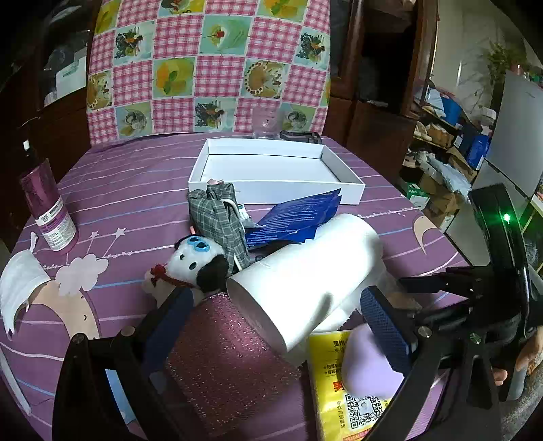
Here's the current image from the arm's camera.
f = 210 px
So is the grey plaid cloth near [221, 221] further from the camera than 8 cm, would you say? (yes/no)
Yes
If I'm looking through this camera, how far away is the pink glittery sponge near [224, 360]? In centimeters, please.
12.6 cm
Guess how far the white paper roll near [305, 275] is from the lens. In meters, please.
0.144 m
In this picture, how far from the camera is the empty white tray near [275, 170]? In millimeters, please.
391 mm
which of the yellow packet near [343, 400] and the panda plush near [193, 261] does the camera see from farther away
The panda plush
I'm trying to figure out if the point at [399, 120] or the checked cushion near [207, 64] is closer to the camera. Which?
The checked cushion near [207, 64]
